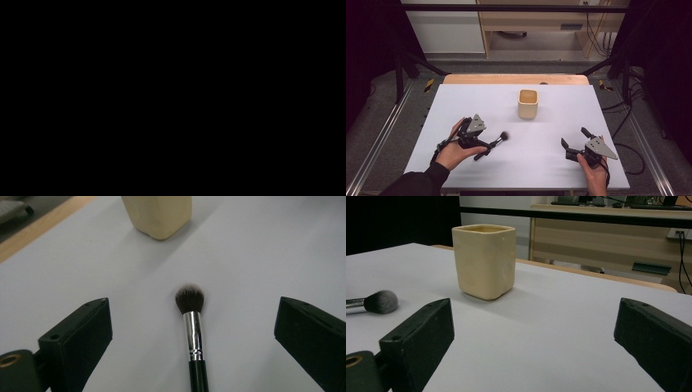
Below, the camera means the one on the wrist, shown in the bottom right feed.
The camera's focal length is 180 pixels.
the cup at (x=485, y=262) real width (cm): 9.7
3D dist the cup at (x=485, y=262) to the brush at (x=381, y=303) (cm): 15.6
